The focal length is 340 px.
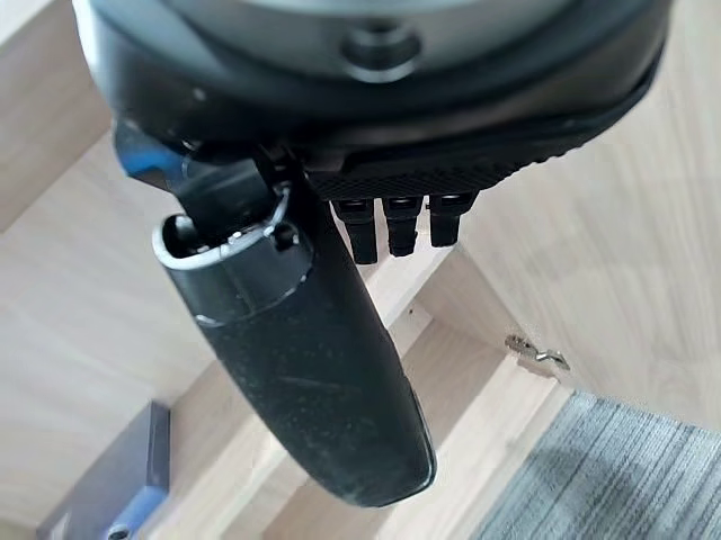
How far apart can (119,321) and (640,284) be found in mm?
651

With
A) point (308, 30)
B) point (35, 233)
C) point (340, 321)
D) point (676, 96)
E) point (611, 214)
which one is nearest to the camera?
point (308, 30)

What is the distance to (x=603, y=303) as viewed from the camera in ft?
1.045

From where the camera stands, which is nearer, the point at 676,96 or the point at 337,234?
the point at 337,234

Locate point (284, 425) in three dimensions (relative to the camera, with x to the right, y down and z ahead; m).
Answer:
(-0.018, 0.034, 0.079)

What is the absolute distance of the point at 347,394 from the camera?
76 mm

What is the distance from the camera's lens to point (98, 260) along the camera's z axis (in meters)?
0.501

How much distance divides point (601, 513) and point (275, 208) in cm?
61.2

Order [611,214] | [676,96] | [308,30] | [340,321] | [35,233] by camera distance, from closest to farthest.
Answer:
[308,30] → [340,321] → [676,96] → [611,214] → [35,233]

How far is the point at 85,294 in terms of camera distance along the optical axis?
0.501m

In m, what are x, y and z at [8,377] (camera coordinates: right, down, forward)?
(-0.502, 0.138, 0.478)

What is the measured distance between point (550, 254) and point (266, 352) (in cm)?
31.1

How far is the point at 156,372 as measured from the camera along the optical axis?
0.557 meters

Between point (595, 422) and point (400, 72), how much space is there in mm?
631

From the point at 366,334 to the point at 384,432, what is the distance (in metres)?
0.026

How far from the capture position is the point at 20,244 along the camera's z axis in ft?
1.511

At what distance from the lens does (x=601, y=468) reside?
479mm

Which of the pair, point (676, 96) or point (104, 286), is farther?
point (104, 286)

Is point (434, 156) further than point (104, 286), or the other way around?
point (104, 286)

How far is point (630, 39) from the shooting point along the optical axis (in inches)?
1.83

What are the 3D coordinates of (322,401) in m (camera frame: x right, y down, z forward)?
(-0.008, 0.027, 0.076)

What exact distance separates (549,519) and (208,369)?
0.557m

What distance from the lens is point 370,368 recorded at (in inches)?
3.02
